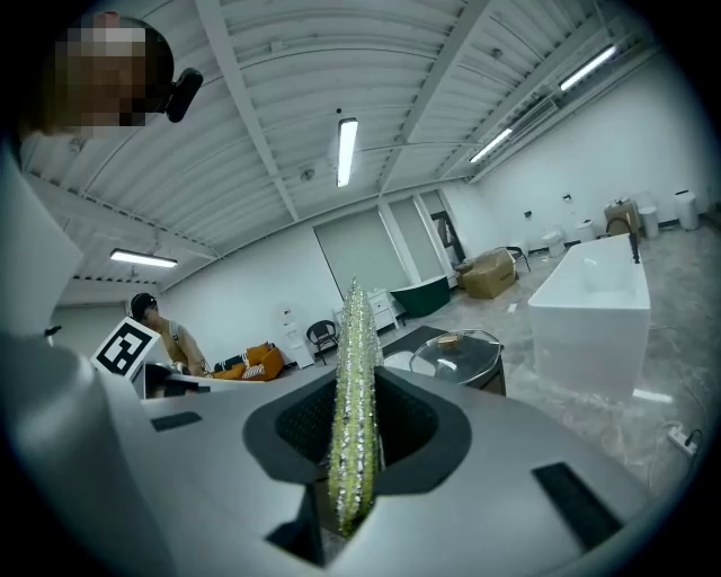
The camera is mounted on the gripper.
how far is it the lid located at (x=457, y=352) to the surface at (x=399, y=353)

27.8 cm

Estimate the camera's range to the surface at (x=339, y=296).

348.6 cm

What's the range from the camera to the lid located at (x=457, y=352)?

50.2 cm

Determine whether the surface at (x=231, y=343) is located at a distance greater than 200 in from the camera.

no

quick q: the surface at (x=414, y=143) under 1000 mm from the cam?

no

